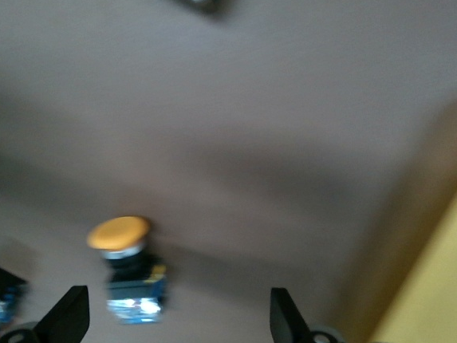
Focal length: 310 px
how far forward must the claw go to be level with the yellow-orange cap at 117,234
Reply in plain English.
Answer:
Looking down the gripper's axis, the fingertips are behind the yellow-orange cap at 117,234 by 5.4 cm.
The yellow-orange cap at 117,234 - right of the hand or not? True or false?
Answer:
False.
